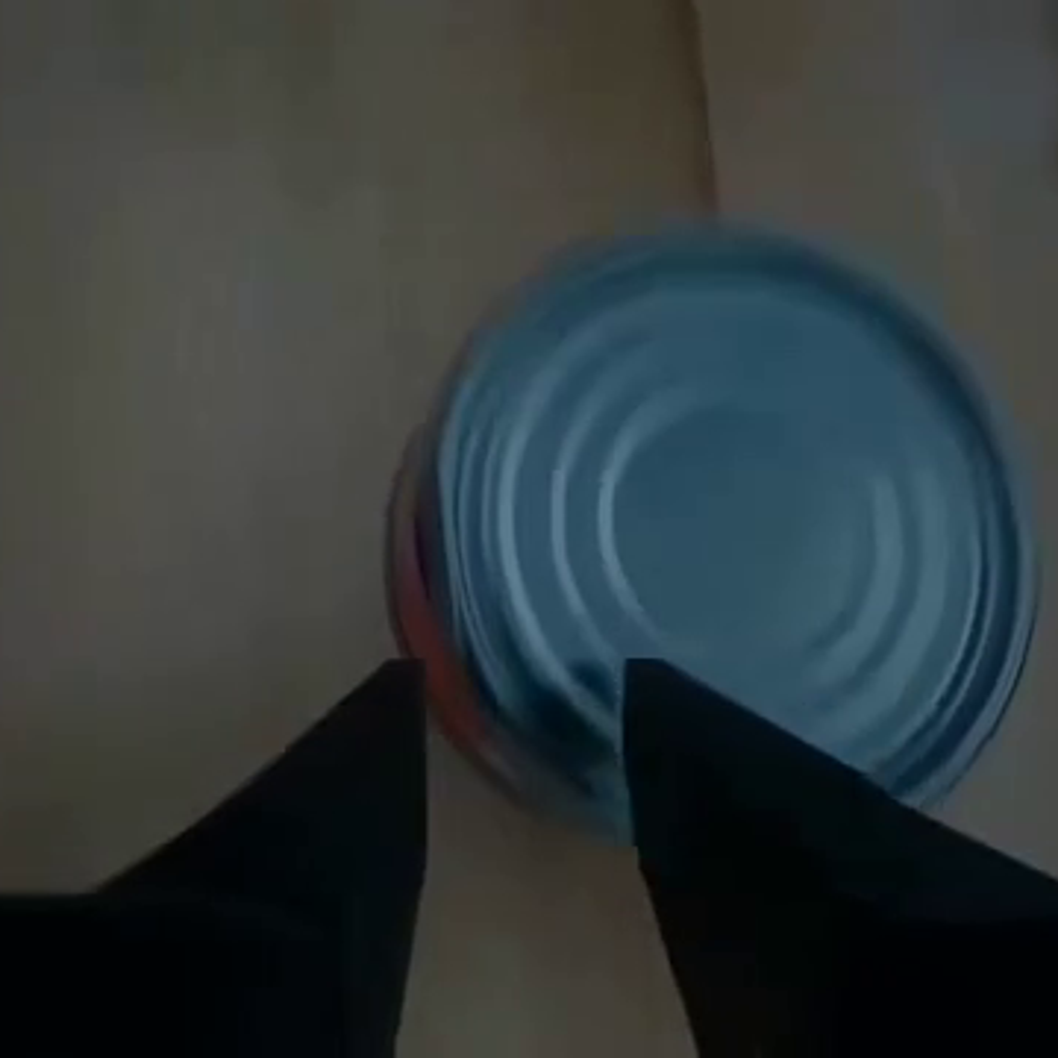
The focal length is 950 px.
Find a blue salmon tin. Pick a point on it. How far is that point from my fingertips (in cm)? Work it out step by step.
Where the fingertips would meet: pixel (525, 698), depth ≈ 10.9 cm
Blue salmon tin: pixel (724, 501), depth ≈ 11.5 cm
Forward = object depth - fingertip depth = 11.5 - 10.9 = 0.6 cm
Right of the fingertips ≈ 2.5 cm
Down from the fingertips ≈ -2.3 cm
Straight-line distance = √(forward² + right² + down²) = √(0.6² + 2.5² + (-2.3)²) = 3.4 cm
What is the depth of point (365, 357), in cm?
15.1
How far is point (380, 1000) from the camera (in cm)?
7.6
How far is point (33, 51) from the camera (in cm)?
15.2
